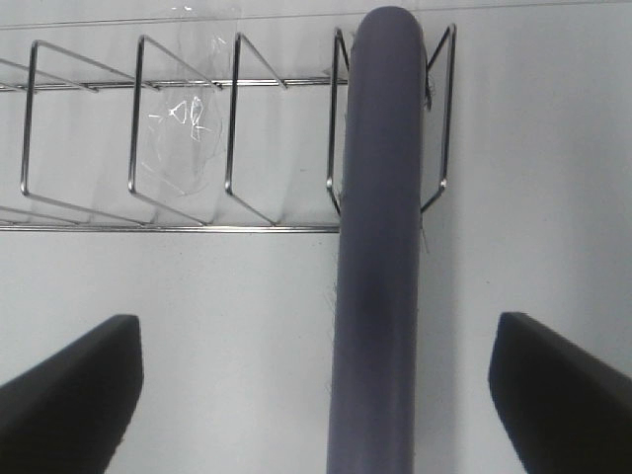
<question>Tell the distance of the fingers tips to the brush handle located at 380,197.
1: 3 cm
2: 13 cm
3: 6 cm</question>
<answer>3</answer>
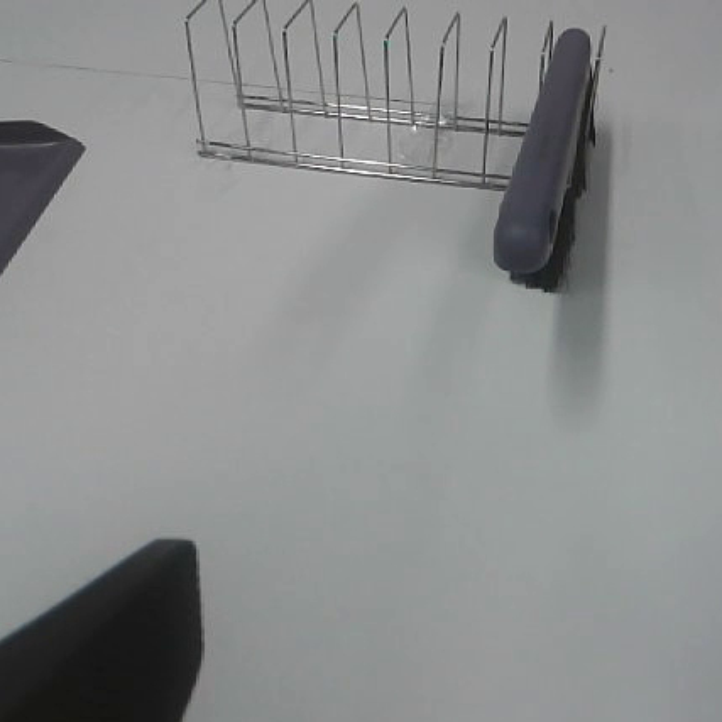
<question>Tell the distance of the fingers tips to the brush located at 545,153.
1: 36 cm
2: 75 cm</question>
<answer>1</answer>
